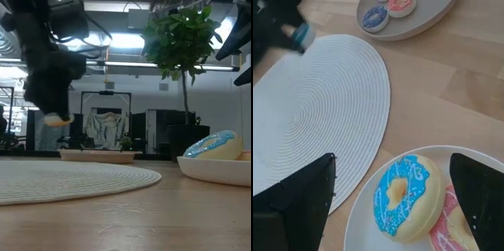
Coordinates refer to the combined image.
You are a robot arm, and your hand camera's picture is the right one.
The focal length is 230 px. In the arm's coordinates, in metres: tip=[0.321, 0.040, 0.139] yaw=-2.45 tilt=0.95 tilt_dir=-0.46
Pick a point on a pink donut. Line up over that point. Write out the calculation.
Pink donut: pixel (451, 227)
Where the gripper would land: (455, 200)
Gap right in the picture ≈ -0.007 m
Gap up in the picture ≈ -0.023 m
Picture right, in the arm's axes = (cos(yaw), sin(yaw)) = (cos(-2.45), sin(-2.45)) = (-0.770, -0.638)
Picture up, in the arm's axes = (-sin(yaw), cos(yaw)) = (0.638, -0.770)
Move = gap right × picture right + gap up × picture up = -0.007 × (-0.770, -0.638) + (-0.023) × (0.638, -0.770) = (-0.009, 0.022) m
Goal = tip + move = (0.321, 0.040) + (-0.009, 0.022) = (0.312, 0.062) m
Distance to move = √((-0.009)² + 0.022²) = 0.024 m
Lined up already (within 0.02 m)? 0.024 ≥ 0.02, so no
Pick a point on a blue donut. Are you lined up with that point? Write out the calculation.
Blue donut: pixel (402, 195)
Where the gripper would land: (455, 200)
Gap right in the picture ≈ -0.047 m
Gap up in the picture ≈ 0.006 m
Picture right, in the arm's axes = (cos(yaw), sin(yaw)) = (cos(-2.45), sin(-2.45)) = (-0.770, -0.638)
Picture up, in the arm's axes = (-sin(yaw), cos(yaw)) = (0.638, -0.770)
Move = gap right × picture right + gap up × picture up = -0.047 × (-0.770, -0.638) + 0.006 × (0.638, -0.770) = (0.040, 0.025) m
Goal = tip + move = (0.321, 0.040) + (0.040, 0.025) = (0.361, 0.065) m
Distance to move = √(0.040² + 0.025²) = 0.047 m
Lined up (within 0.02 m)? 0.047 ≥ 0.02, so no
